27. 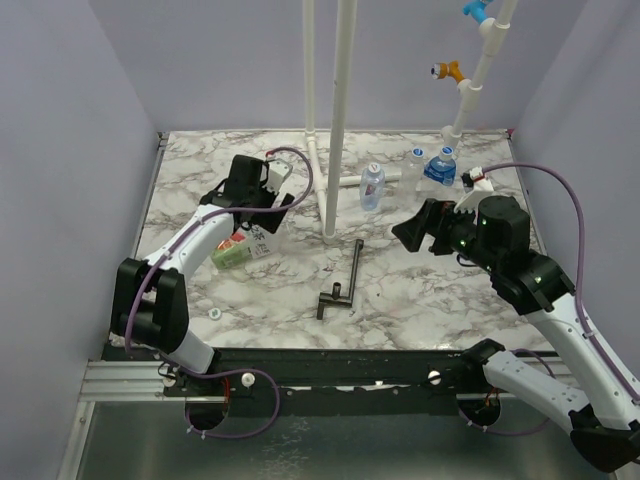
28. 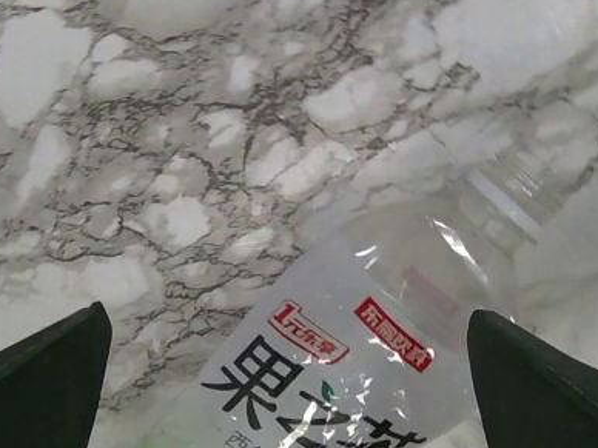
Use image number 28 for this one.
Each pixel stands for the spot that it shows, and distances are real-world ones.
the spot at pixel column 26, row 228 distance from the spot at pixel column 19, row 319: 4.6 centimetres.
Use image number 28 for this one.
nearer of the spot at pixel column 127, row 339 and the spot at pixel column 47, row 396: The spot at pixel column 47, row 396.
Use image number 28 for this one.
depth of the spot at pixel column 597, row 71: 22.6 centimetres.
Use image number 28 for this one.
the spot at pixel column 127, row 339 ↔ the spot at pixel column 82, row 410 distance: 15.5 centimetres.
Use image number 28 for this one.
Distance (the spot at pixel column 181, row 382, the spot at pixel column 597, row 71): 22.0 centimetres.
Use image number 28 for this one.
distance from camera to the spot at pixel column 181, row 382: 28.1 centimetres.
